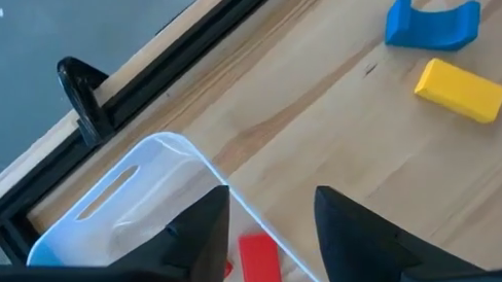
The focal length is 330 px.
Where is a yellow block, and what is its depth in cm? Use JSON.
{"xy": [469, 95], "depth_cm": 26.2}
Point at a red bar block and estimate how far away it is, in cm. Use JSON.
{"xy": [259, 258], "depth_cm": 26.3}
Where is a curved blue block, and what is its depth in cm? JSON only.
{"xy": [428, 30], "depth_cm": 27.3}
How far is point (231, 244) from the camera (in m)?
0.282
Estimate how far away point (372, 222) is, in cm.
7.9
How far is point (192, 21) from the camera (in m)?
0.291
